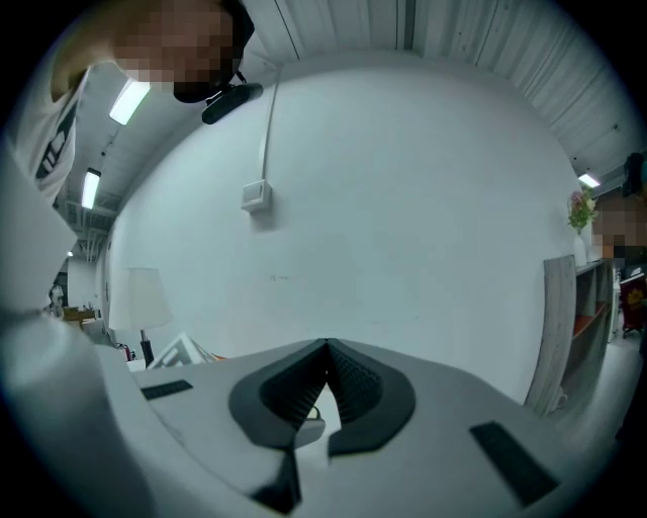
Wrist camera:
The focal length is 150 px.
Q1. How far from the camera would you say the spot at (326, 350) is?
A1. roughly 99 mm

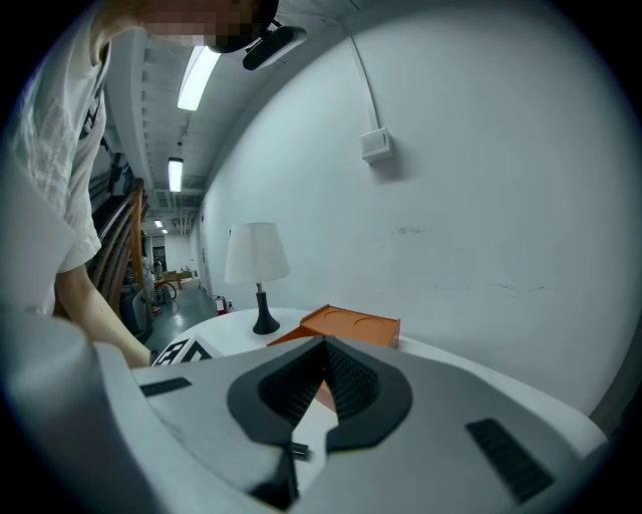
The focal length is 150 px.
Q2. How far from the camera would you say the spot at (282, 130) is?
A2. roughly 692 mm

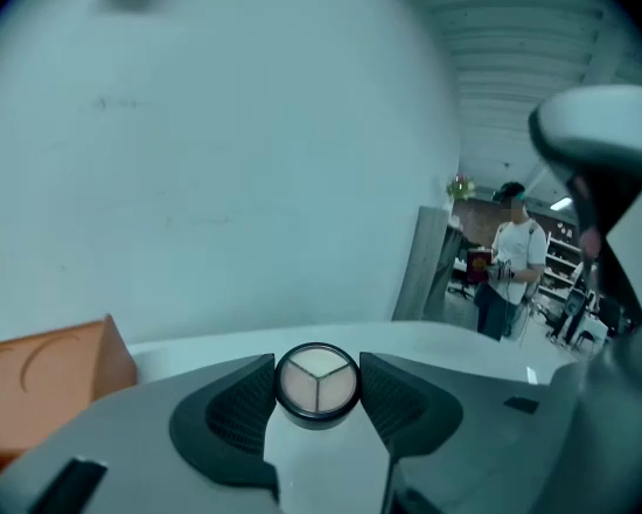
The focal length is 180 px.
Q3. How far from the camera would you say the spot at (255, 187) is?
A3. roughly 256 mm

